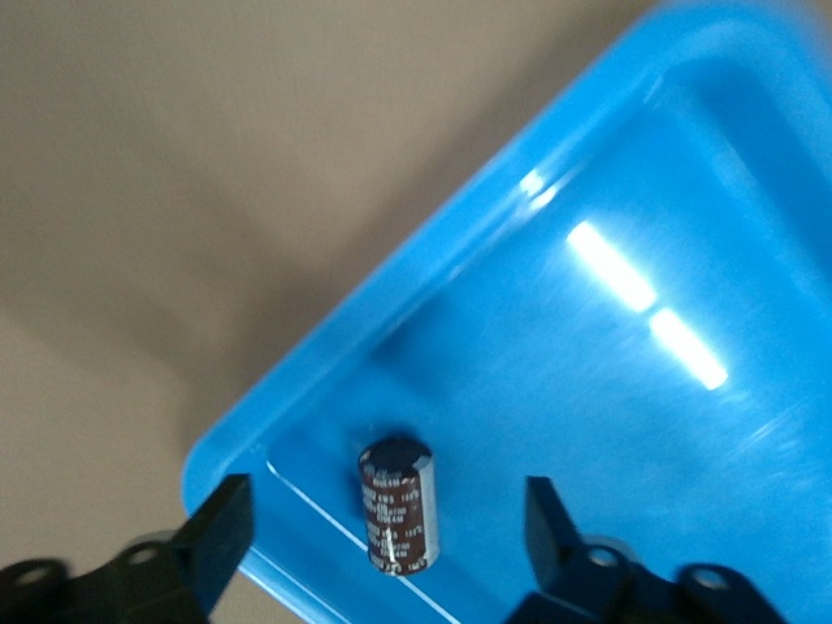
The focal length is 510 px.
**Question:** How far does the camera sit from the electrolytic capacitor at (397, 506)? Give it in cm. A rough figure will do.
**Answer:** 19 centimeters

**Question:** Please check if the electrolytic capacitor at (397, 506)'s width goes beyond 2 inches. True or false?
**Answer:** False

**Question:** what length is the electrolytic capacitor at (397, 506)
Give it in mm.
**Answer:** 57 millimeters

